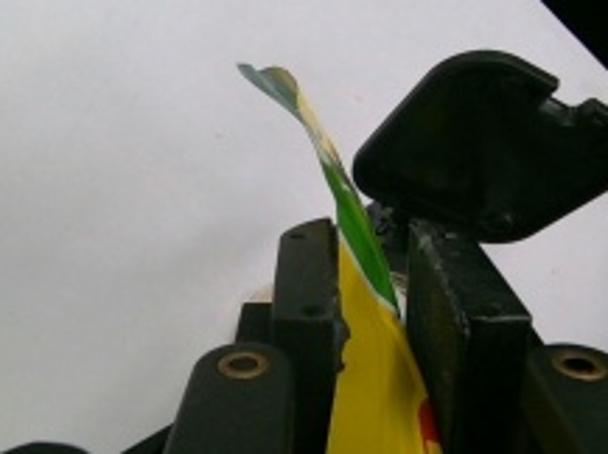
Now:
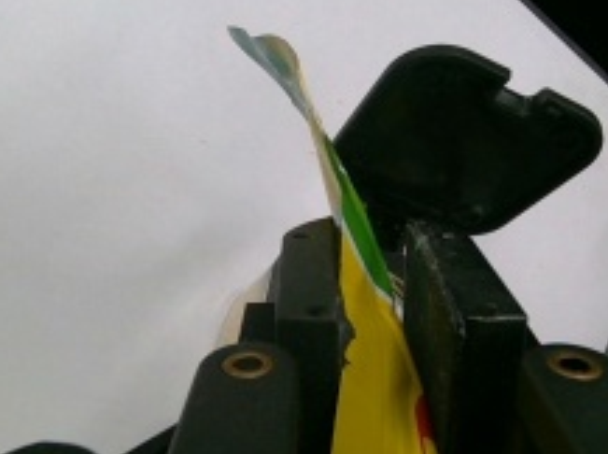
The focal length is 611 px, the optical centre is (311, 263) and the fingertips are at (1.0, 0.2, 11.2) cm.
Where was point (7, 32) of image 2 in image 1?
[18, 14]
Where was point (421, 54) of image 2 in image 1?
[469, 59]
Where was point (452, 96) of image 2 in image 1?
[495, 103]
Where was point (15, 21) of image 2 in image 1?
[27, 2]
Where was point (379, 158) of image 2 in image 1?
[409, 163]
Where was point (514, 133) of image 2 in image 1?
[553, 142]
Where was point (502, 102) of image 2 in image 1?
[546, 110]
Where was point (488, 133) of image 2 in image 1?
[526, 141]
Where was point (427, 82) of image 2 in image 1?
[471, 87]
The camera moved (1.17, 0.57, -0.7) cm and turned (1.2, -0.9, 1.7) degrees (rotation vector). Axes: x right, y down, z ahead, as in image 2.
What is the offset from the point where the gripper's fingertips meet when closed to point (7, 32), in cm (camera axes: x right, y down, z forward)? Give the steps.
Same point in image 1: (18, 14)
Lens distortion: small
With the camera's turn undone = (18, 14) rotated by (-1.2, 0.9, -1.7) degrees = (25, 39)
Disparity in x = 25 − 7 = 18 px
Pixels from centre = 25 − 311 = -286 px
Depth = (focal length × move right − pixels from centre × move ahead) / disparity = (611 × 1.17 − (-286) × (-0.7)) / 18 = (714.87 − 200.2) / 18 = 514.67 / 18 = 28.6 cm
Right of the camera ≈ -14.4 cm
Down from the camera ≈ -11.0 cm
Offset = (right, down, depth) − fingertips = (-14.4, -11.0, 28.6) − (1.0, 0.2, 11.2) = (-15.4, -11.2, 17.4) cm
Between the fingers? no
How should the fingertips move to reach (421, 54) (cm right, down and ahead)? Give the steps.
Same point in image 1: (469, 59)
Lens distortion: small
With the camera's turn undone = (469, 59) rotated by (-1.2, 0.9, -1.7) degrees = (472, 68)
Disparity in x = 472 − 421 = 51 px
Pixels from centre = 472 − 311 = 161 px
Depth = (focal length × move right − pixels from centre × move ahead) / disparity = (611 × 1.17 − 161 × (-0.7)) / 51 = (714.87 − (-112.7)) / 51 = 827.57 / 51 = 16.2 cm
Right of the camera = (x − centre x) × depth / focal length = (421 − 311) × 16.2 / 611 = 2.9 cm
Down from the camera = (y − centre y) × depth / focal length = (54 − 263) × 16.2 / 611 = -5.5 cm
Offset = (right, down, depth) − fingertips = (2.9, -5.5, 16.2) − (1.0, 0.2, 11.2) = (1.9, -5.7, 5.0) cm
Between the fingers? no
